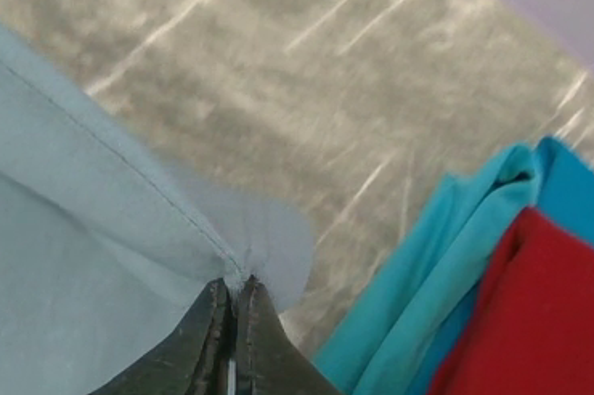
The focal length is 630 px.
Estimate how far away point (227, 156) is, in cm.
27.3
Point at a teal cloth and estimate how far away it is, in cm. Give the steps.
Position in the image: (371, 355)
Edges: (400, 245), (466, 291)
Apparent span = sqrt((466 - 400)^2 + (291 - 245)^2) = 80 px
Actual span: about 3.4 cm
Depth = focal length * actual span / apparent span = 630 * 3.4 / 80 = 26.8 cm
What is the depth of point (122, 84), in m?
0.26
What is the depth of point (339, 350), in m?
0.27
